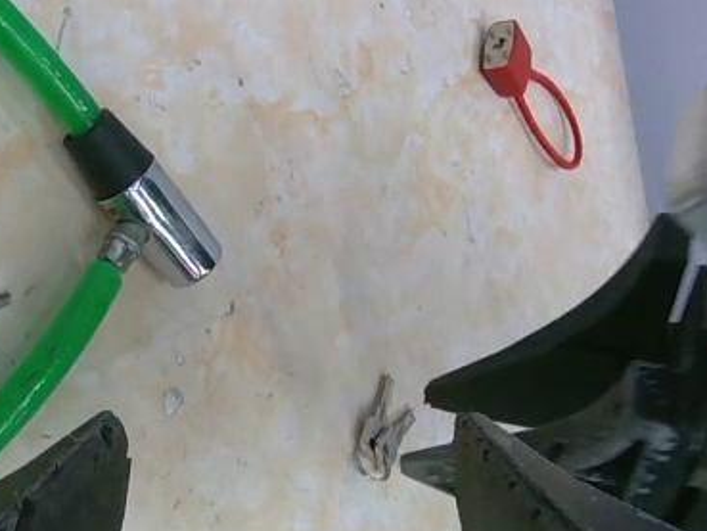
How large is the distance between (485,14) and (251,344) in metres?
0.299

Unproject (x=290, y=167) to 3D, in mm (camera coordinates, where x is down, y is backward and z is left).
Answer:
(-40, -311, 26)

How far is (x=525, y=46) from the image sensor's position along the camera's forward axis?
0.475m

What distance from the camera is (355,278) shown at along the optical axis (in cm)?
33.8

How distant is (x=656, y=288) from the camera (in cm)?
23.1

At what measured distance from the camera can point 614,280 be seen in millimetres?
249

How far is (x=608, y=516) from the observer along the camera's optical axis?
94 mm

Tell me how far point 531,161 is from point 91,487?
1.443 ft

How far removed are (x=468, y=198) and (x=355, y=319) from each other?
135 millimetres

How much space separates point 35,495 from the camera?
0.096 metres

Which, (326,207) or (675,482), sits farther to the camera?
(326,207)

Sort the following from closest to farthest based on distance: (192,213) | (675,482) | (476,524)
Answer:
(476,524) → (675,482) → (192,213)

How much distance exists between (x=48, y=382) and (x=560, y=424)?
0.149 metres

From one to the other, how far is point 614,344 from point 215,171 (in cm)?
15.0

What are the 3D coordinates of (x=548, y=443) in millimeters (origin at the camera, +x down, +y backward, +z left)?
(54, -226, -58)

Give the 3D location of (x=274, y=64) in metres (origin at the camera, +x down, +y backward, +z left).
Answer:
(-0.081, -0.311, 0.033)

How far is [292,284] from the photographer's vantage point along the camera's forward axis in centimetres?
30.1

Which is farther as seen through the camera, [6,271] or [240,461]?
[240,461]

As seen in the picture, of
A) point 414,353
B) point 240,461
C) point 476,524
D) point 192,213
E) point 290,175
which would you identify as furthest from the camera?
point 414,353

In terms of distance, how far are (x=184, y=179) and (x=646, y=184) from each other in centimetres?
57.6

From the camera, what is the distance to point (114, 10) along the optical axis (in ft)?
0.811

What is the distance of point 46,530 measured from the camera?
0.313 ft

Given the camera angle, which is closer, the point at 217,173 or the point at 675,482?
the point at 675,482
